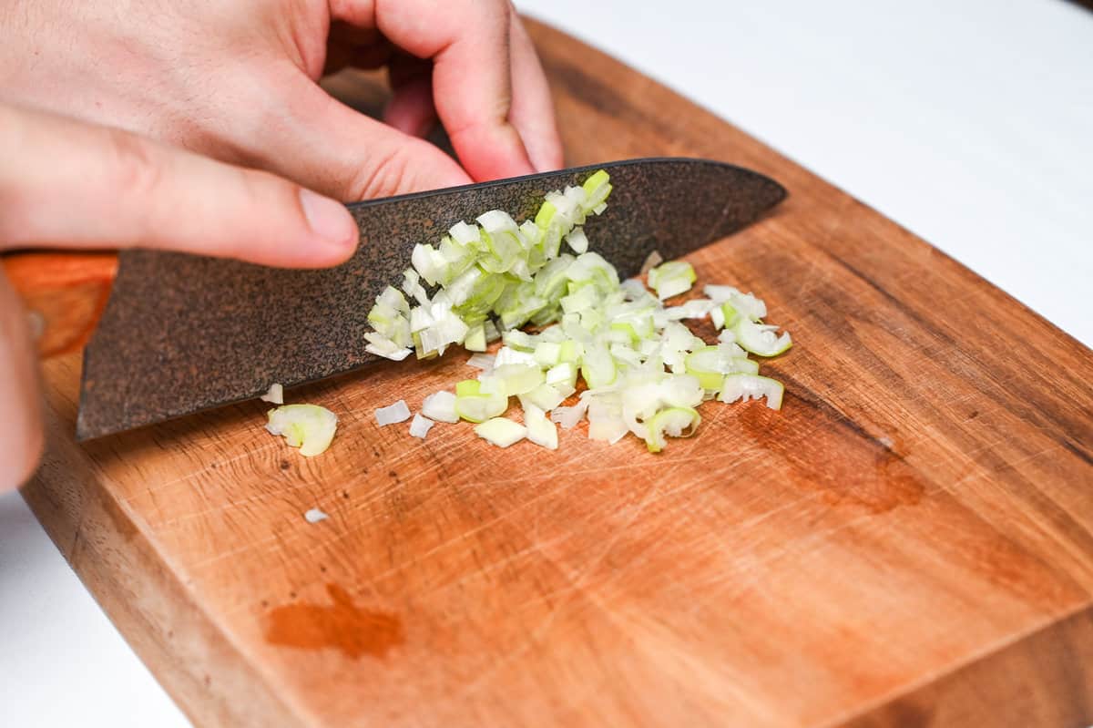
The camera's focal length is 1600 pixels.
Input: The diced onion piece at (304, 426) — how wide is it in reality (m)?
Output: approximately 0.016 metres
Input: What is the length of the knife blade at (322, 312) at its widest or tallest, whichever is longer (m)?
Output: approximately 0.170 metres
Input: I'd like the distance from the camera to the knife blade at (322, 312). In m, please.
Output: approximately 0.383 metres
